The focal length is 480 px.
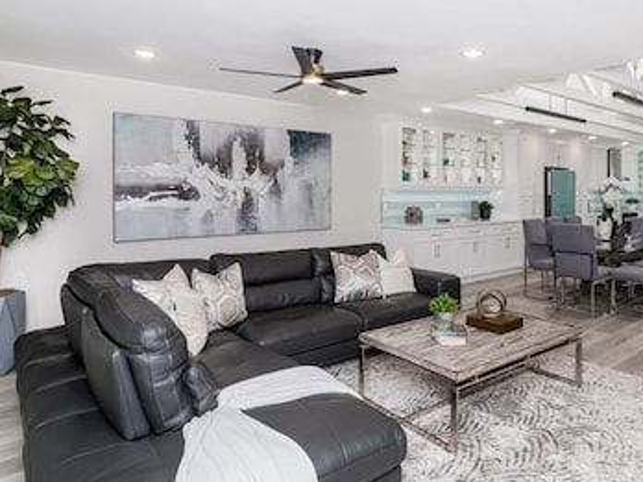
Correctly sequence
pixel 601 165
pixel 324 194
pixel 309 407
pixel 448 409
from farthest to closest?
pixel 601 165, pixel 324 194, pixel 448 409, pixel 309 407

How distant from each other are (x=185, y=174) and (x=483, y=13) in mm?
3216

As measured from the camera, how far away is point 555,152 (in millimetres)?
8750

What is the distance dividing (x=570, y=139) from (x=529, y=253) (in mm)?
3864

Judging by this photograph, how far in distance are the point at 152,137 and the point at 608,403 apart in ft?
14.2

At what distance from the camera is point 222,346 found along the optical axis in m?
3.10

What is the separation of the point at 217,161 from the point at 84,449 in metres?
3.46

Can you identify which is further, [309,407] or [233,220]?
[233,220]

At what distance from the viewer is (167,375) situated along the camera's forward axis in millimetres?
1978

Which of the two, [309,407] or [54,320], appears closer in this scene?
[309,407]

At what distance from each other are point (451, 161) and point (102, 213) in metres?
4.90

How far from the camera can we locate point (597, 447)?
255cm

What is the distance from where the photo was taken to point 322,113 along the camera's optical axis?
5666 millimetres

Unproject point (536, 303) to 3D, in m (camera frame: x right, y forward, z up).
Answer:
(2.66, 5.70, -0.75)

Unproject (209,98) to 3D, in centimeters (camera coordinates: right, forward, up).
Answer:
(-111, 491, 147)

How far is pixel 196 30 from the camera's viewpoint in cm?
314

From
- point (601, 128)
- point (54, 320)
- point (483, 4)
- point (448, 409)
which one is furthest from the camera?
point (601, 128)

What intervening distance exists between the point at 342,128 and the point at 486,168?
3.06m

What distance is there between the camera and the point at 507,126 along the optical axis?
7.30m

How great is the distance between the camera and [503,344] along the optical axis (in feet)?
9.84

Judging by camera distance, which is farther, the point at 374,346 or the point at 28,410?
the point at 374,346

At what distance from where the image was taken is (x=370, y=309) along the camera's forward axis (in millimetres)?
3969

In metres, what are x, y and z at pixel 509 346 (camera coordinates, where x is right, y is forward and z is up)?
(1.19, 2.96, -0.65)
